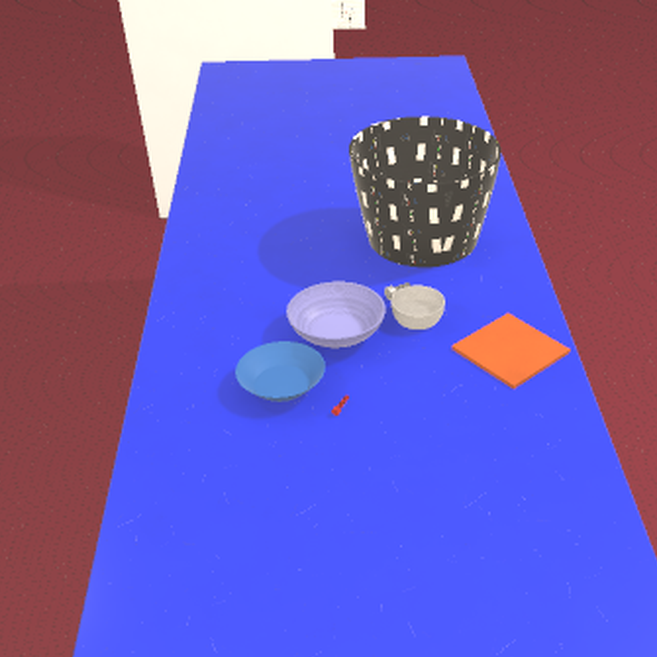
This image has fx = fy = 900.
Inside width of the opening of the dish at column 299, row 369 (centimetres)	10.3
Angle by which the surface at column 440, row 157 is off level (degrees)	80
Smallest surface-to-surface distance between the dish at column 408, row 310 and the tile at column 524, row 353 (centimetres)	4.5
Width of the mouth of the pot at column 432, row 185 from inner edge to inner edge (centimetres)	20.2
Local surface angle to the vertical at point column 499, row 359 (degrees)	89
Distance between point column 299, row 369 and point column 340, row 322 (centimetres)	10.5
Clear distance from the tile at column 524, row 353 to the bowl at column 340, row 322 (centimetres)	9.3
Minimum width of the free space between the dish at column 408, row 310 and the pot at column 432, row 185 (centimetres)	7.8
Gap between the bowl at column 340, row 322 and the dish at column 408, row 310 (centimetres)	1.4
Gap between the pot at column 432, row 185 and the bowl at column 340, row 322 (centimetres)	10.8
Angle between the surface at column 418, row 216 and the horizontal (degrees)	80
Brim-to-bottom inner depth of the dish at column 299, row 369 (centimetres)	2.2
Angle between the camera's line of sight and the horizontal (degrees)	37
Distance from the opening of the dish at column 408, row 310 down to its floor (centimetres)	2.0
